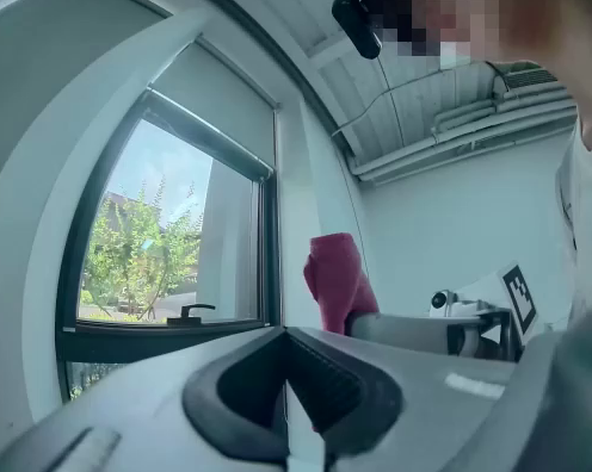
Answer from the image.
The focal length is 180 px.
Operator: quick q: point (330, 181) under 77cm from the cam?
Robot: no
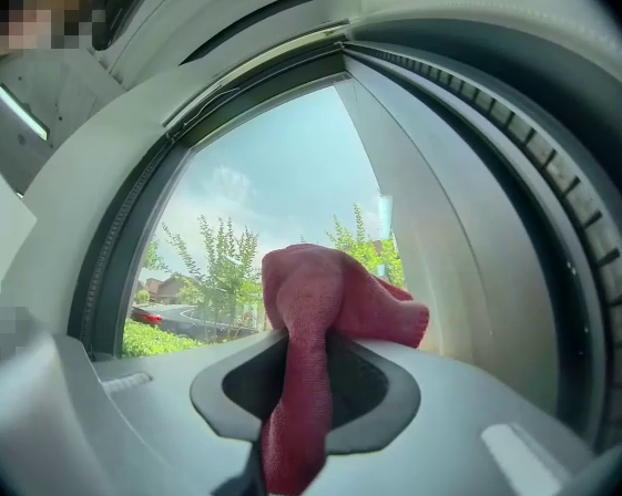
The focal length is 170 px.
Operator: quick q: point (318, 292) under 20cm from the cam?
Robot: yes
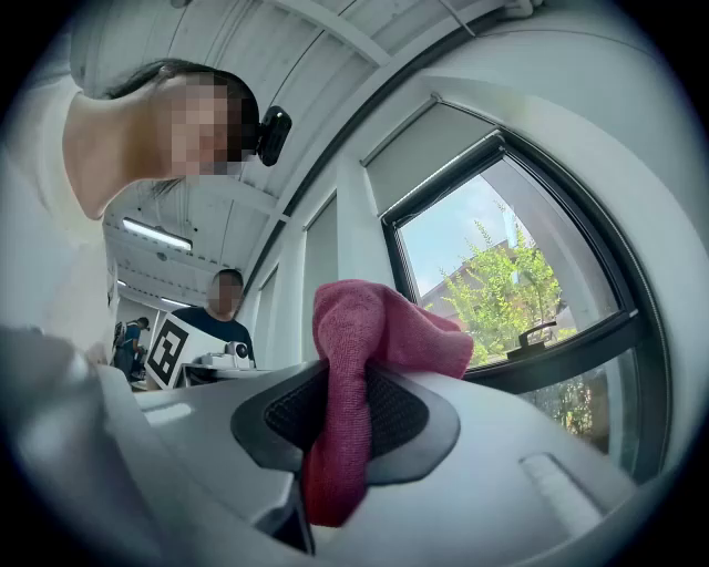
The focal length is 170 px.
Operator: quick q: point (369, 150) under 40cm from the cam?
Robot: no
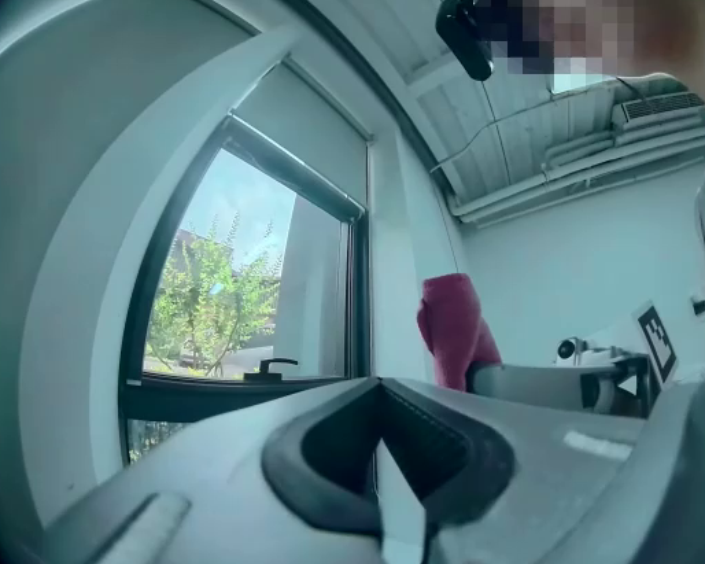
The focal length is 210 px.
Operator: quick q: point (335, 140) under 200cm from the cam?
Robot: yes
